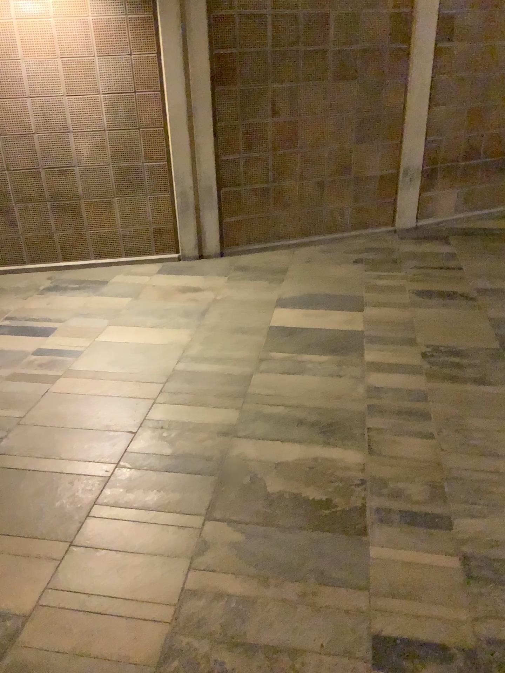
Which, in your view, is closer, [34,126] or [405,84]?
[34,126]

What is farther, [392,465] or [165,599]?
[392,465]

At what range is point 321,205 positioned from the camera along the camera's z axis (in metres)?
4.96

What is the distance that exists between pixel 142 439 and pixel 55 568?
2.43 feet

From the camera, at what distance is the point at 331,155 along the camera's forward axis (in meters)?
4.77

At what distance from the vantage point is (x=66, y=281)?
438 centimetres

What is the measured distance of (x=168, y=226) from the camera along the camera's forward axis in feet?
15.2

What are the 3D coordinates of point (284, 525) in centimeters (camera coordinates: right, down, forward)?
(12, 72, 205)

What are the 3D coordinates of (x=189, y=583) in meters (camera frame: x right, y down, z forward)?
(-0.20, 0.84, 1.84)

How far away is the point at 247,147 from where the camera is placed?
4543mm

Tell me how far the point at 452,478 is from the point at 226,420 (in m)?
1.04

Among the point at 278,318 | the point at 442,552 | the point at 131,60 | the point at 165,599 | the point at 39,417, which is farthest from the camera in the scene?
the point at 131,60

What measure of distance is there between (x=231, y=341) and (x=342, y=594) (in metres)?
1.84

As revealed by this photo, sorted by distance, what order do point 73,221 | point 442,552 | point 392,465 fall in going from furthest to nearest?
point 73,221
point 392,465
point 442,552

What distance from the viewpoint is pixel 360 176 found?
194 inches

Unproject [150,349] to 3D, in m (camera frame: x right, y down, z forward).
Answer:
(-0.61, 0.12, 3.34)

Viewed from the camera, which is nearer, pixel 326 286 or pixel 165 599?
pixel 165 599

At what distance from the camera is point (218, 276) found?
173 inches

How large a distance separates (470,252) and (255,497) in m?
3.35

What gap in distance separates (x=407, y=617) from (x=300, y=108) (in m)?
3.89

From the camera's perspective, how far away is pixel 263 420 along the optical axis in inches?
105

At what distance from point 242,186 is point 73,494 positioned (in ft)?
10.3

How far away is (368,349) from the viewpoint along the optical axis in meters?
3.25
